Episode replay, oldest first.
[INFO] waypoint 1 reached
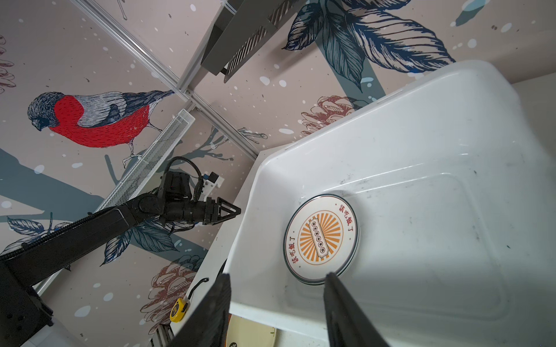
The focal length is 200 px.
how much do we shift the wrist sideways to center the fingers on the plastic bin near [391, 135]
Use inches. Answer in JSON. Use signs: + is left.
{"left_in": -8.1}
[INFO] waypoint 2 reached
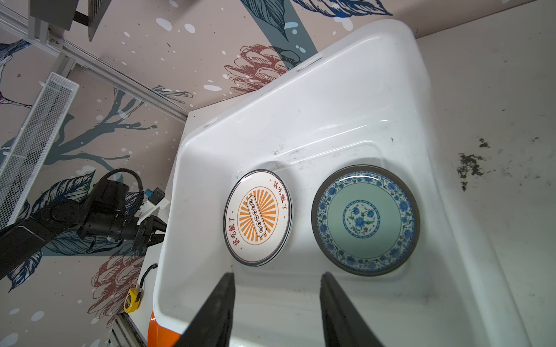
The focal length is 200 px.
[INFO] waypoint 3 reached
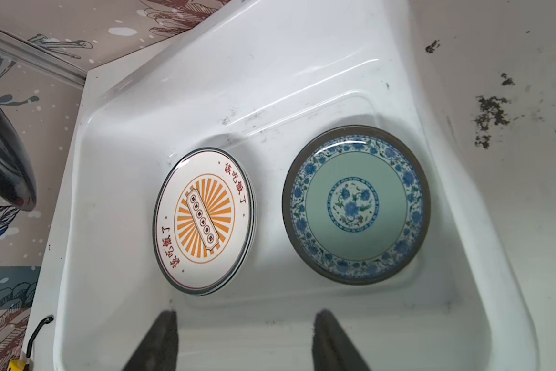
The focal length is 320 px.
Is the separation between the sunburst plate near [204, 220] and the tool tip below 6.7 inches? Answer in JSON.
{"answer": false}
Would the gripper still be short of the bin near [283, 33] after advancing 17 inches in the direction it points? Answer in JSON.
{"answer": false}
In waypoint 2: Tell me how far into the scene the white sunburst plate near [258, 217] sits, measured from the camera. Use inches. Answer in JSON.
{"answer_in": 15.8}
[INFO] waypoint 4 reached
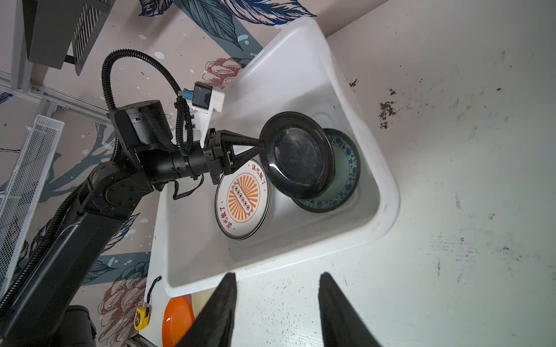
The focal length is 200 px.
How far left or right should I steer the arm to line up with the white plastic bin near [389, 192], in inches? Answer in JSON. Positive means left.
{"left_in": -4.1}
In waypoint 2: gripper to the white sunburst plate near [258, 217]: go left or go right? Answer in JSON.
{"answer": "left"}
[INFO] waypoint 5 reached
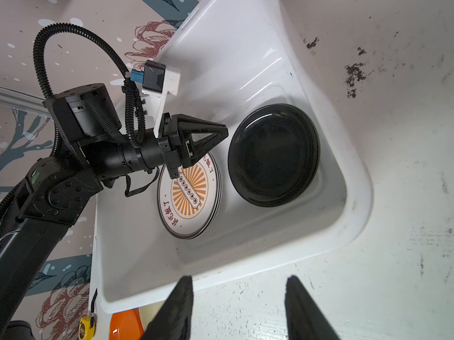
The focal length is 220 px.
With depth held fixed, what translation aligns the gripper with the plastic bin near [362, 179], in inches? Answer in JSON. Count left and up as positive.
{"left_in": -3.4, "up_in": 0.4}
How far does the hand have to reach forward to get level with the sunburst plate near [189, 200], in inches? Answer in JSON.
{"answer_in": 11.7}
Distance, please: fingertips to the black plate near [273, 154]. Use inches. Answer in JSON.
{"answer_in": 10.3}
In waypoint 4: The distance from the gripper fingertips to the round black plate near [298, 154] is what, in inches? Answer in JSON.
{"answer_in": 10.2}
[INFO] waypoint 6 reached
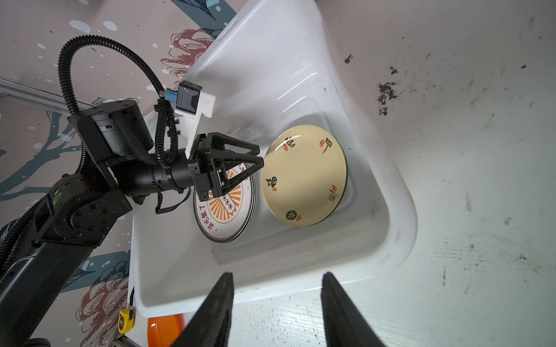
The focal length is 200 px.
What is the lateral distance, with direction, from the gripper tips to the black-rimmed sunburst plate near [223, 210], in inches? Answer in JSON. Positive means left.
{"left_in": 4.3}
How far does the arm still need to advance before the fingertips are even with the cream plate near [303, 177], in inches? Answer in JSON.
{"answer_in": 8.7}
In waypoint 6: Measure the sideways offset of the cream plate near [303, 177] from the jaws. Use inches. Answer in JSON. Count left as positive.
{"left_in": -1.8}
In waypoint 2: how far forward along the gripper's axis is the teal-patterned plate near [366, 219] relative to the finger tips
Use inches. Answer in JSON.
{"answer_in": 6.7}
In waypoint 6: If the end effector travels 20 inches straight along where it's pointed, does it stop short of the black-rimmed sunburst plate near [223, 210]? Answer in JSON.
{"answer": false}
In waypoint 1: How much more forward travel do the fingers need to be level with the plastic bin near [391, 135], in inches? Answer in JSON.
{"answer_in": 10.7}
